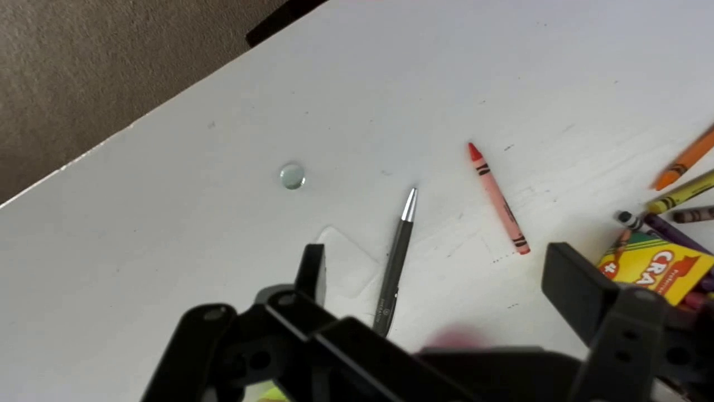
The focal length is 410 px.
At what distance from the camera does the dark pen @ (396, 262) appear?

Somewhere near 12.1 inches.

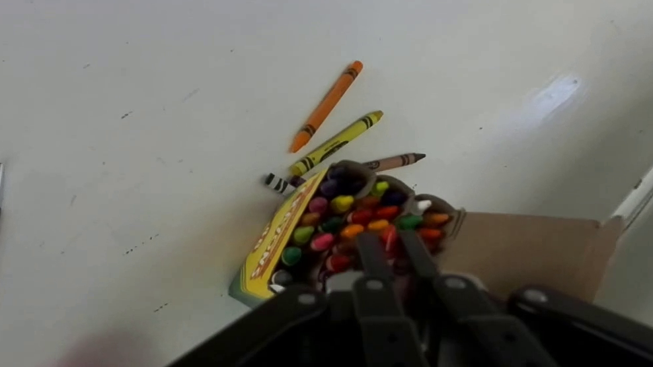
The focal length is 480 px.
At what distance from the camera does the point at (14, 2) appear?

Somewhere near 11.3 inches.

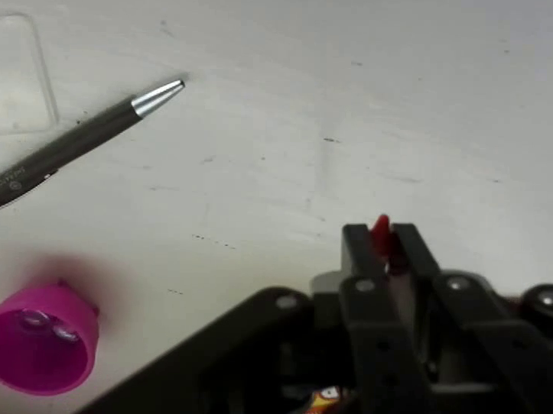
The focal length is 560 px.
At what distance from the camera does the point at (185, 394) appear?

Somewhere near 3.7 inches.

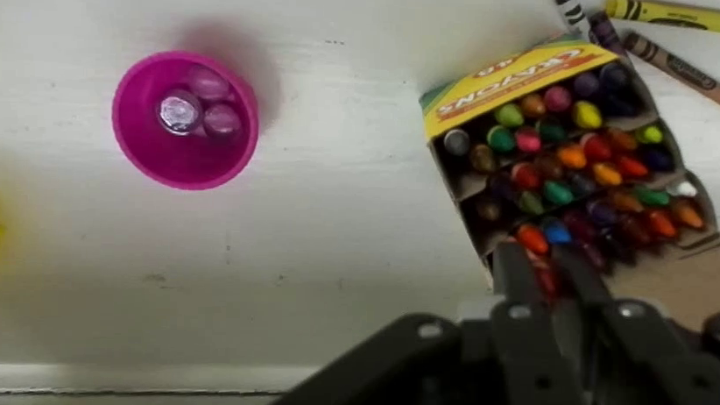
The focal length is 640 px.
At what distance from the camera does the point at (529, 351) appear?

Somewhere near 4.3 inches.

